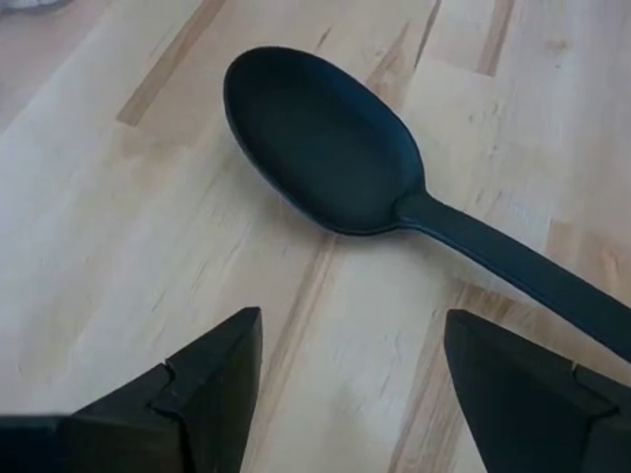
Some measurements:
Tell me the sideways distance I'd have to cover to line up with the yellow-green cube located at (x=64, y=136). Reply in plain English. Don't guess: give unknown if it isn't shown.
unknown
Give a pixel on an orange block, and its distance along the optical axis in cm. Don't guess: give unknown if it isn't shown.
unknown
Where in the image do you see a black spoon, and how far from the camera (in cm)? Don't guess: give unknown if it isn't shown.
(x=423, y=205), 19.5 cm
